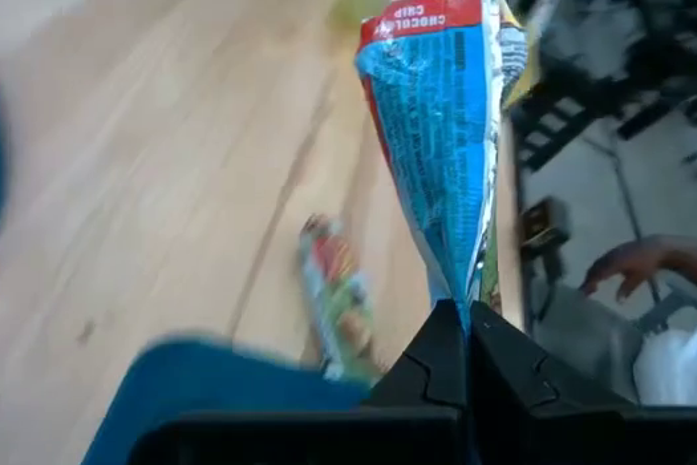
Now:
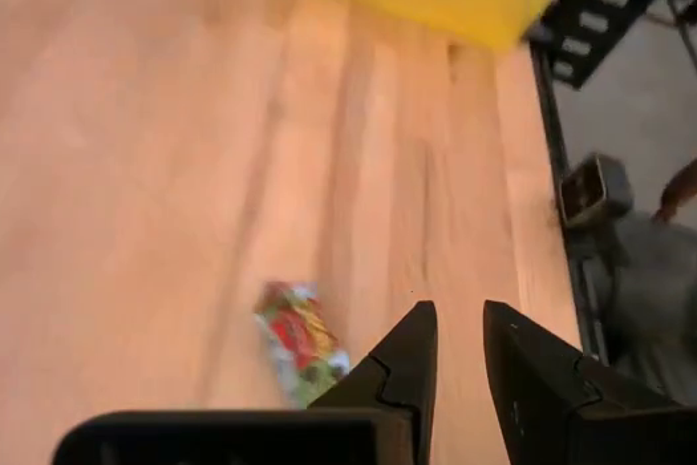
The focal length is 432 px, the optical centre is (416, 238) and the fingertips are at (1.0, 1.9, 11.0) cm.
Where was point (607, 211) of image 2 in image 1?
[553, 238]
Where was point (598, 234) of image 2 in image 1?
[545, 255]
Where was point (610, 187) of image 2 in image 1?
[554, 221]
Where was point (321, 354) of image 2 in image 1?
[343, 271]
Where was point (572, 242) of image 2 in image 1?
[526, 261]
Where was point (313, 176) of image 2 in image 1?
[344, 163]
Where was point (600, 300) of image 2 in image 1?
[540, 305]
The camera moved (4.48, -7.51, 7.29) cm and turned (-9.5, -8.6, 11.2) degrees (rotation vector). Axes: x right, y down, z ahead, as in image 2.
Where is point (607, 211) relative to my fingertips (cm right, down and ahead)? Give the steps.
Match in image 1: (553, 238)
Lens distortion: small
With the camera's turn undone = (553, 238) rotated by (9.5, 8.6, -11.2) degrees = (622, 128)
Disparity in y = 128 − 211 = -83 px
Pixels from centre = 128 − 238 = -110 px
Depth = (focal length × move down − pixels from centre × move ahead) ÷ disparity = (432 × (-7.51) − (-110) × 7.29) ÷ (-83) = (-3244.32 − (-801.9)) ÷ (-83) = -2442.42 ÷ (-83) = 29.4 cm
Right of the camera = (x − centre x) × depth ÷ focal length = (607 − 416) × 29.4 ÷ 432 = 13.0 cm
Down from the camera = (y − centre y) × depth ÷ focal length = (211 − 238) × 29.4 ÷ 432 = -1.8 cm
From the fingertips = (right, down, depth) − fingertips = (13.0, -1.8, 29.4) − (1.0, 1.9, 11.0) = (12.0, -3.7, 18.4) cm
Between the fingers? no
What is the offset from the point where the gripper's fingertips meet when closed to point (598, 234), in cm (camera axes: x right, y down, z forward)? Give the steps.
Match in image 1: (545, 255)
Lens distortion: small
With the camera's turn undone = (545, 255) rotated by (9.5, 8.6, -11.2) degrees = (615, 148)
Disparity in y = 148 − 234 = -86 px
Pixels from centre = 148 − 238 = -90 px
Depth = (focal length × move down − pixels from centre × move ahead) ÷ disparity = (432 × (-7.51) − (-90) × 7.29) ÷ (-86) = (-3244.32 − (-656.1)) ÷ (-86) = -2588.22 ÷ (-86) = 30.1 cm
Right of the camera = (x − centre x) × depth ÷ focal length = (598 − 416) × 30.1 ÷ 432 = 12.7 cm
Down from the camera = (y − centre y) × depth ÷ focal length = (234 − 238) × 30.1 ÷ 432 = -0.3 cm
From the fingertips = (right, down, depth) − fingertips = (12.7, -0.3, 30.1) − (1.0, 1.9, 11.0) = (11.7, -2.2, 19.1) cm
Between the fingers? no
